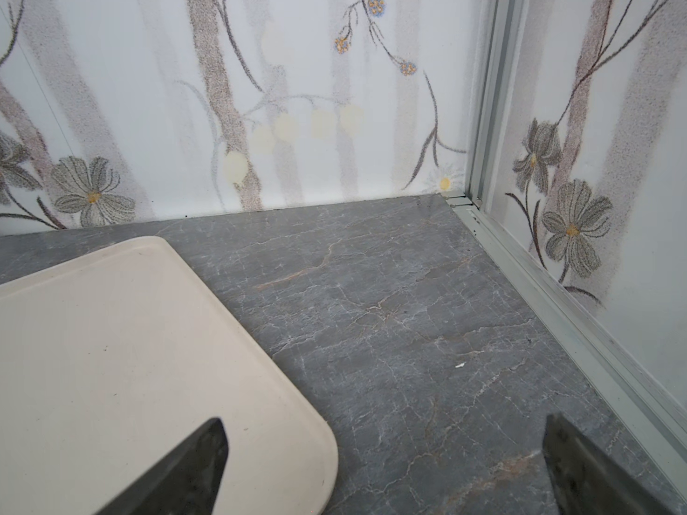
Seen from the wrist camera, the beige tray located at (71, 351) is offset from the fingertips by 27 cm left.
From the viewpoint of this photo, the beige tray located at (71, 351) is 27 cm away.
